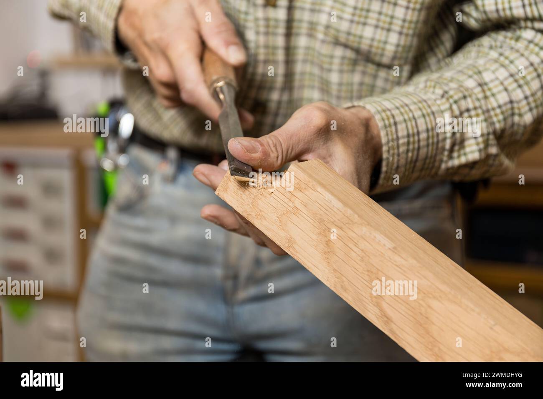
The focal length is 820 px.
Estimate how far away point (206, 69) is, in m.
0.93
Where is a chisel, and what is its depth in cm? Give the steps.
Pixel: (229, 111)
Endpoints: (207, 47), (242, 180)
Size in pixels = sqrt((242 - 207)^2 + (180 - 47)^2) = 138 px
Actual size ≈ 15.2 cm
Depth = focal length * actual size / size in pixels = 820 * 15.2 / 138 = 90.3 cm
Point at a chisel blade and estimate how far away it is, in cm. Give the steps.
Pixel: (231, 130)
Endpoints: (224, 84), (239, 179)
Size in pixels = sqrt((239 - 224)^2 + (179 - 84)^2) = 96 px
Actual size ≈ 10.0 cm
Depth = focal length * actual size / size in pixels = 820 * 10.0 / 96 = 85.4 cm
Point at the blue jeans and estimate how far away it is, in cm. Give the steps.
Pixel: (205, 285)
Endpoints: (97, 242), (412, 359)
Size in pixels = sqrt((412 - 97)^2 + (359 - 242)^2) = 336 px
Actual size ≈ 45.6 cm
Depth = focal length * actual size / size in pixels = 820 * 45.6 / 336 = 111.3 cm
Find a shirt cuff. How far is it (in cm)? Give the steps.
Pixel: (407, 135)
Endpoints: (402, 90), (410, 182)
Size in pixels = sqrt((410 - 402)^2 + (182 - 90)^2) = 92 px
Actual size ≈ 10.0 cm
Depth = focal length * actual size / size in pixels = 820 * 10.0 / 92 = 89.1 cm
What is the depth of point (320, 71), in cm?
103.3
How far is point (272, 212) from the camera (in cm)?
75.7
